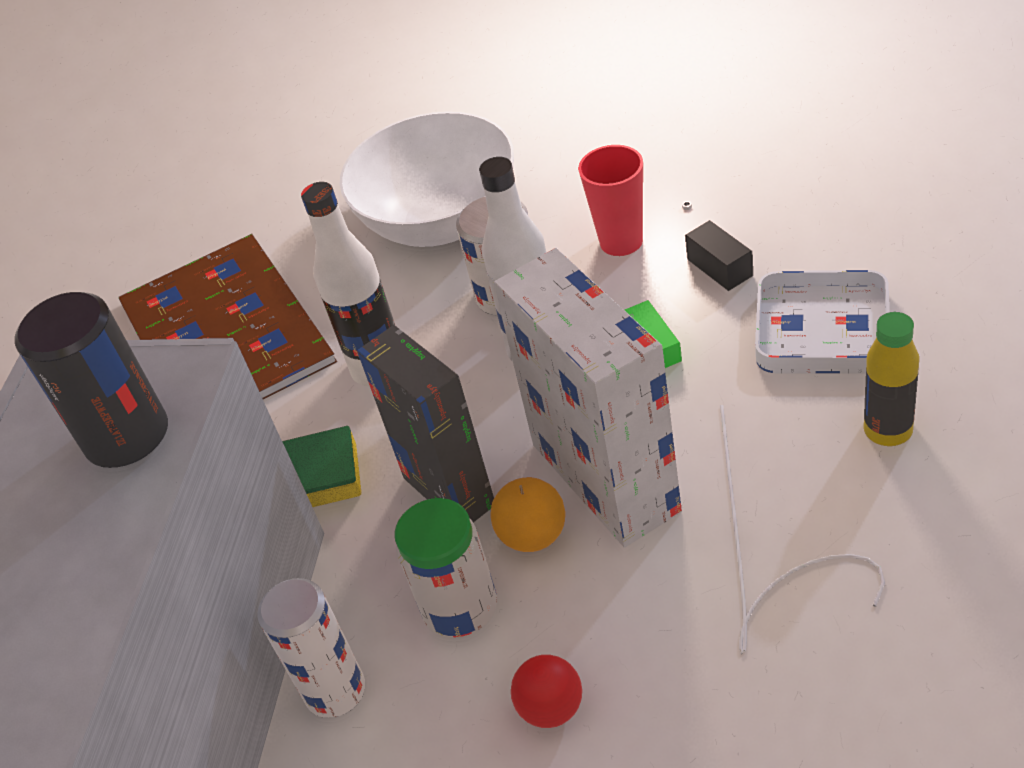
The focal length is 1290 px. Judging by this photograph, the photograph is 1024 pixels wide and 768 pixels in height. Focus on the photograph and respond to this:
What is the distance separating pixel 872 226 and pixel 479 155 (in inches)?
17.76

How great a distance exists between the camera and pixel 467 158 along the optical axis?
4.958 ft

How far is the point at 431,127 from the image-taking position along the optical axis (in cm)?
151.0

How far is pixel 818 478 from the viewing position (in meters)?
1.153

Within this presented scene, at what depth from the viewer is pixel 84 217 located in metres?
1.609

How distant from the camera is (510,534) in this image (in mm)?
1116

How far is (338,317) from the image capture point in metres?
1.256

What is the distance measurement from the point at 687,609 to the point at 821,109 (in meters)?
0.696

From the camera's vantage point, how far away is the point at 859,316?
127.2 cm

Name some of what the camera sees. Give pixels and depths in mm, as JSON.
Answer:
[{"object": "box", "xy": [592, 394], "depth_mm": 999}, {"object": "bottle", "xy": [891, 381], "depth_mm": 1101}]

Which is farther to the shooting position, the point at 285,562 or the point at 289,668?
the point at 285,562

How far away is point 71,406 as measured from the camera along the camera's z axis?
894 mm

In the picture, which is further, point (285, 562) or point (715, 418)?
point (715, 418)

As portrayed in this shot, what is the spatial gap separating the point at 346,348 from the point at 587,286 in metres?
0.330

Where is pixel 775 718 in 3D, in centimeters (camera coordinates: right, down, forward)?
(20.5, 26.0, 100.5)

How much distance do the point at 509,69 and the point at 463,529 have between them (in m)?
0.827

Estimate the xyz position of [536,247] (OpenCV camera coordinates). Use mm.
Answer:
(23, -127, 1208)

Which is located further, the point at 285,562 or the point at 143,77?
the point at 143,77
